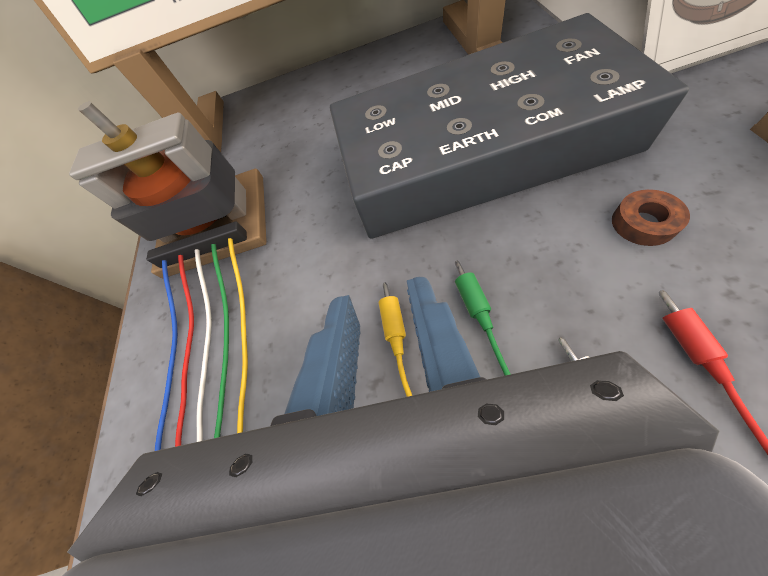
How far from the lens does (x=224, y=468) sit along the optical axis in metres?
0.06

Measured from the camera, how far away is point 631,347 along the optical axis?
0.526 ft

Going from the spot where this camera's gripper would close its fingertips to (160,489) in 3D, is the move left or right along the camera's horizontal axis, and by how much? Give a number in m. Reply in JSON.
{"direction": "left", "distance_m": 0.044}

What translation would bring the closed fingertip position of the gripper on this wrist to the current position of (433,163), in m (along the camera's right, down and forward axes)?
(0.032, -0.086, 0.034)

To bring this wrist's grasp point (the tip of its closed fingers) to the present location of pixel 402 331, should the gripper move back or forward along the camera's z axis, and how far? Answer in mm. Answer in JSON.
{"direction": "forward", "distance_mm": 26}

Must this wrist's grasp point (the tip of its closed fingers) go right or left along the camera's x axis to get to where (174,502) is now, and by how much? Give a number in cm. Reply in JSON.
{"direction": "left", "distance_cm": 3.9}

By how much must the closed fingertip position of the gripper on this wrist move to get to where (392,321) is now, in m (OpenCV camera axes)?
(0.006, 0.012, 0.027)

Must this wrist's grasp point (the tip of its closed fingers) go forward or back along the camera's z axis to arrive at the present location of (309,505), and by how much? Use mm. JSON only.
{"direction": "back", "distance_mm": 103}

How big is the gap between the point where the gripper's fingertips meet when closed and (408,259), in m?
0.07

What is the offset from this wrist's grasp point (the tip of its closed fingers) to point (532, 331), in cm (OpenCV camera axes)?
(8.7, 1.7, 2.1)

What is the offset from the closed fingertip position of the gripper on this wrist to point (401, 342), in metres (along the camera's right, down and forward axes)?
(0.011, 0.024, 0.025)

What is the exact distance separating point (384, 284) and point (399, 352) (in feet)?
0.15

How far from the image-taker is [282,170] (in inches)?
11.16

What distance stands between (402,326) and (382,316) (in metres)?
0.01

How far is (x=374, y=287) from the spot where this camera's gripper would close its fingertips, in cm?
5.6

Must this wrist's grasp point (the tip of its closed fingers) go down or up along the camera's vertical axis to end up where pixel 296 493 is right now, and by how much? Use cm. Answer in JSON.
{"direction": "down", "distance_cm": 2.8}

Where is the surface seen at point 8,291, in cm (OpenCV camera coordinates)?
(-64.5, 0.6, 51.1)

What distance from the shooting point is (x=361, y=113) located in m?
0.22

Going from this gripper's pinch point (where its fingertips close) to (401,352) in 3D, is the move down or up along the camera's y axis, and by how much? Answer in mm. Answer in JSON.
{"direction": "down", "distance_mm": 30}

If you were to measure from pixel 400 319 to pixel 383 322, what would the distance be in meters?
0.01
